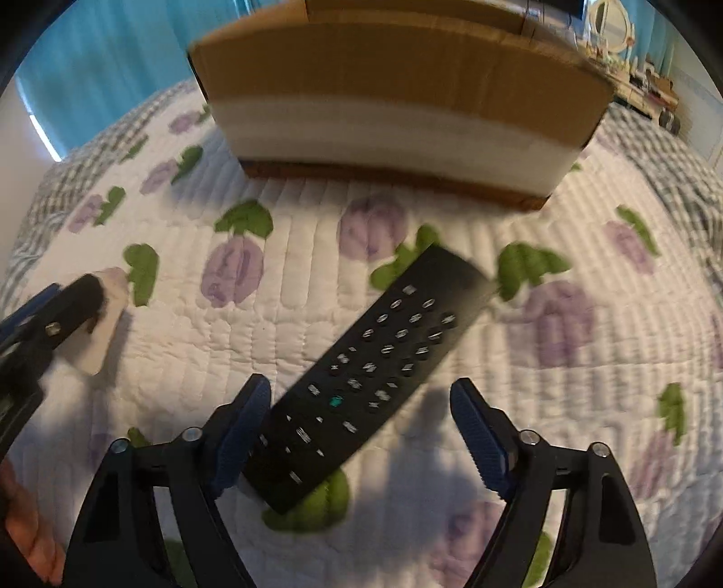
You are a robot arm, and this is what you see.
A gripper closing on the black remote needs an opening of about 4cm.
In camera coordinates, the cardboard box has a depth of 10cm.
